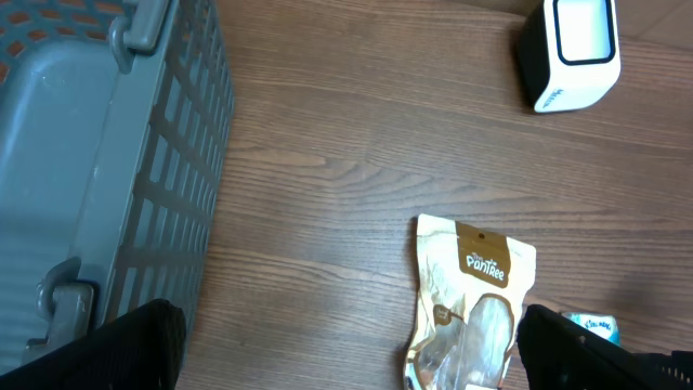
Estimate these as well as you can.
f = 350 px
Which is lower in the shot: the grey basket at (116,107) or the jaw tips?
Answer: the jaw tips
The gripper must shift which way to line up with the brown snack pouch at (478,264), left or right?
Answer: right
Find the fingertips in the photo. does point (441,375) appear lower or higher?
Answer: lower
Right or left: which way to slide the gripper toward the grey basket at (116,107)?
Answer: left
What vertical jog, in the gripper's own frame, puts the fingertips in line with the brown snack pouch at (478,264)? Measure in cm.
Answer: down by 15.7cm
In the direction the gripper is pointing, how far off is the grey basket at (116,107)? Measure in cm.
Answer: 8.7cm
